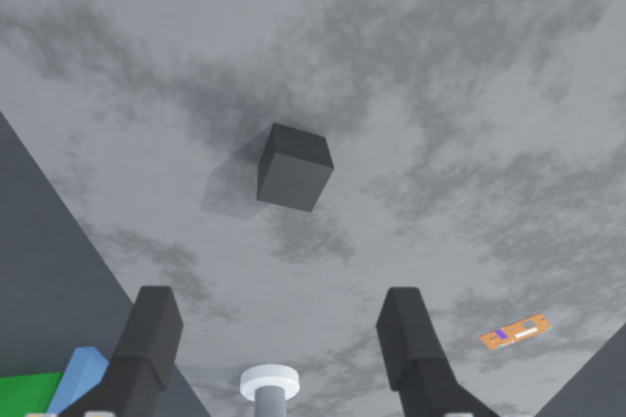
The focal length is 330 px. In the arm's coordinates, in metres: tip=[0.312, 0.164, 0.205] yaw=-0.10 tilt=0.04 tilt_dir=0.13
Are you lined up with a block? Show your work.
Block: pixel (293, 168)
Going straight down, the gripper lands at: (272, 112)
Error right in the image ≈ 0.013 m
Error up in the image ≈ -0.022 m
Image right, in the arm's axes = (cos(yaw), sin(yaw)) = (cos(-0.10), sin(-0.10)) = (0.995, -0.100)
Image up, in the arm's axes = (-sin(yaw), cos(yaw)) = (0.100, 0.995)
Move = error right × image right + error up × image up = 0.013 × (0.995, -0.100) + (-0.022) × (0.100, 0.995) = (0.011, -0.023) m
Target = tip + move = (0.312, 0.164) + (0.011, -0.023) = (0.323, 0.141) m
Length of the move = √(0.011² + (-0.023)²) = 0.025 m
Lined up (within 0.02 m)? 0.025 ≥ 0.02, so no
